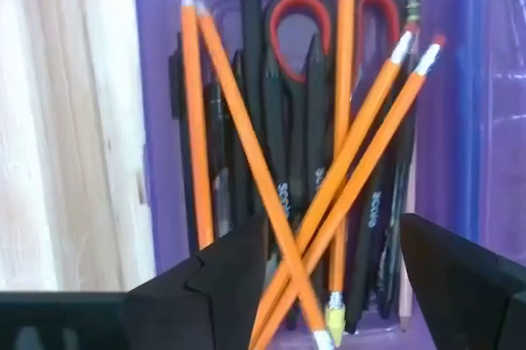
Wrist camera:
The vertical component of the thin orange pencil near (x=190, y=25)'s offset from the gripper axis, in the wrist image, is 6.4 cm up.
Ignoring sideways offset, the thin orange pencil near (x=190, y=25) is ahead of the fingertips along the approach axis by 6.6 cm.
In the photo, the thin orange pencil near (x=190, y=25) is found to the left of the gripper.
